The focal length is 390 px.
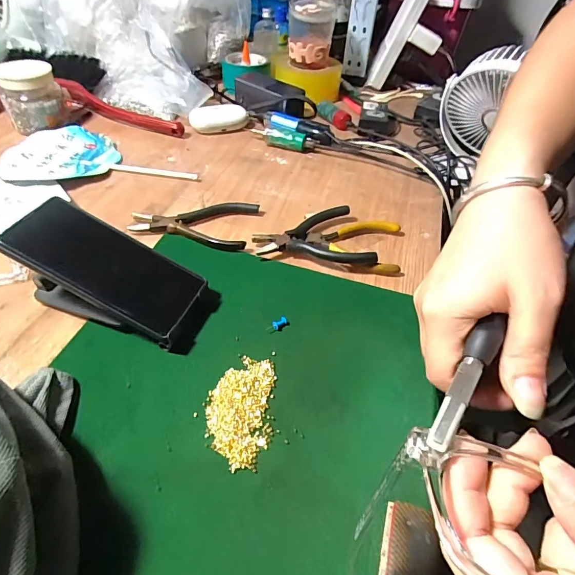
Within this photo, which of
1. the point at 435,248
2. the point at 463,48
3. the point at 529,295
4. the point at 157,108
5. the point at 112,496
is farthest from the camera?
the point at 463,48

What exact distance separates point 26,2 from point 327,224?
29.34 inches

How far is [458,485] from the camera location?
0.15 metres

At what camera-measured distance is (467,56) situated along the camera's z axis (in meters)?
0.93

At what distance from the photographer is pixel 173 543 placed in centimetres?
24.1

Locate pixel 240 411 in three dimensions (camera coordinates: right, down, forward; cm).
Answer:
(-3.6, 9.5, 29.7)

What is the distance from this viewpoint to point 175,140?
0.60 m

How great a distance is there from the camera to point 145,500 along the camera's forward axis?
25.7 cm

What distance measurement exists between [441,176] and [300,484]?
454 mm

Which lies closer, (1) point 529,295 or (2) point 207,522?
(1) point 529,295

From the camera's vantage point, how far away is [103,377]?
0.32 metres

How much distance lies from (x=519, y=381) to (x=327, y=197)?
377 mm

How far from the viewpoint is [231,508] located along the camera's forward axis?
0.26 meters

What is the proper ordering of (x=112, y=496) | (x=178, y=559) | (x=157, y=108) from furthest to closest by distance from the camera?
(x=157, y=108), (x=112, y=496), (x=178, y=559)

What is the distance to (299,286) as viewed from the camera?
0.40 m

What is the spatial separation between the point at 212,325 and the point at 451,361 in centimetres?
21.9

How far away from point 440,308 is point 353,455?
0.15m

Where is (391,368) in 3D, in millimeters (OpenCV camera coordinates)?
(90, 70, 338)

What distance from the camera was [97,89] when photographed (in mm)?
669

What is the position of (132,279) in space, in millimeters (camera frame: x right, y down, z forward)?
(-142, -8, 349)

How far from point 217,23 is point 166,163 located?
0.43 meters

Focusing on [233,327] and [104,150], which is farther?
[104,150]

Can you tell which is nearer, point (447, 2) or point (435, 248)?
point (435, 248)
